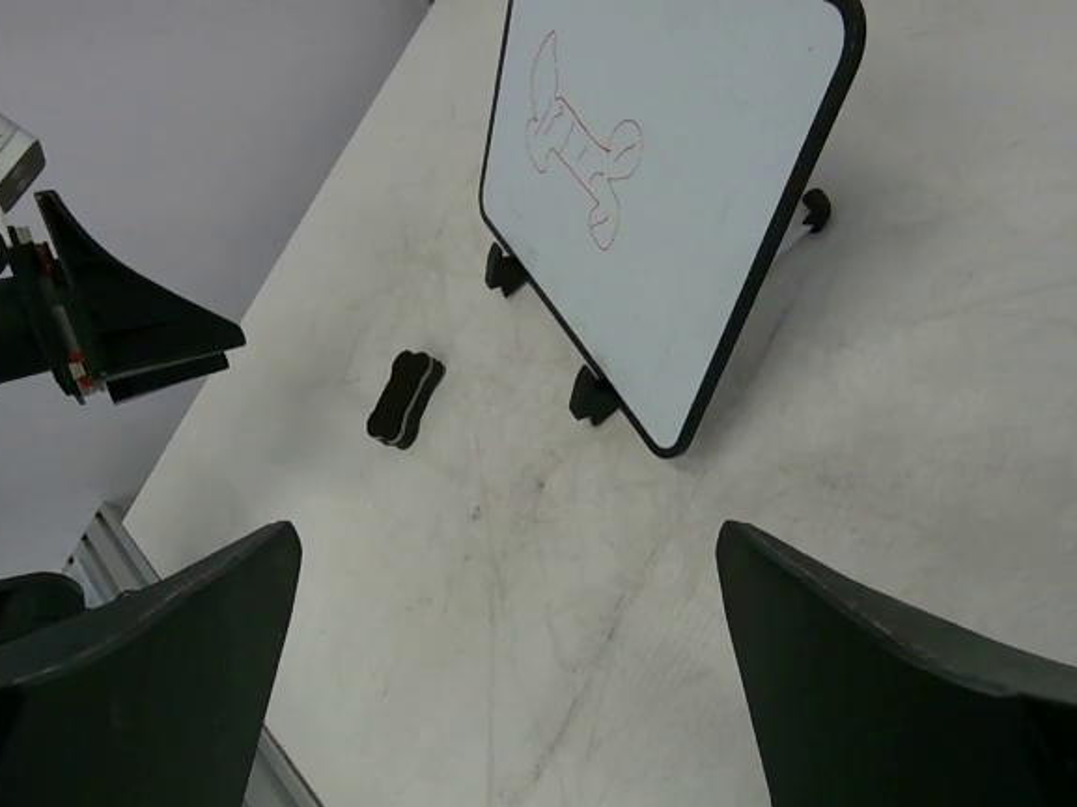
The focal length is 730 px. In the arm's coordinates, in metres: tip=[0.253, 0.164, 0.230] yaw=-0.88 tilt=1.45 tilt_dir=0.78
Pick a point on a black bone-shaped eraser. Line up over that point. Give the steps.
Black bone-shaped eraser: at (417, 374)
Spot straight below the gripper: (814, 718)
Gap right in the picture: about -0.223 m
Gap up in the picture: about 0.265 m
Picture right, in the arm's axes = (cos(yaw), sin(yaw)) = (cos(-0.88), sin(-0.88)) = (0.637, -0.771)
Picture up, in the arm's axes = (-sin(yaw), cos(yaw)) = (0.771, 0.637)
Move = gap right * picture right + gap up * picture up = -0.223 * (0.637, -0.771) + 0.265 * (0.771, 0.637) = (0.062, 0.341) m
New position = tip + move = (0.253, 0.164) + (0.062, 0.341) = (0.315, 0.505) m
Distance to move = sqrt(0.062^2 + 0.341^2) = 0.347 m
Lined up before moving (within 0.02 m)? 0.347 >= 0.02, so no
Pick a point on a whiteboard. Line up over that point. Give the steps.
Whiteboard: at (661, 126)
Spot straight below the gripper: (814, 718)
Gap right in the picture: about 0.015 m, ignoring height (the point only appears left of the landing spot because of the viewpoint)
Gap up in the picture: about 0.244 m
Picture right, in the arm's axes = (cos(yaw), sin(yaw)) = (cos(-0.88), sin(-0.88)) = (0.637, -0.771)
Picture up, in the arm's axes = (-sin(yaw), cos(yaw)) = (0.771, 0.637)
Move = gap right * picture right + gap up * picture up = 0.015 * (0.637, -0.771) + 0.244 * (0.771, 0.637) = (0.198, 0.144) m
New position = tip + move = (0.253, 0.164) + (0.198, 0.144) = (0.451, 0.308) m
Distance to move = sqrt(0.198^2 + 0.144^2) = 0.245 m
Lined up before moving (within 0.02 m)? 0.245 >= 0.02, so no
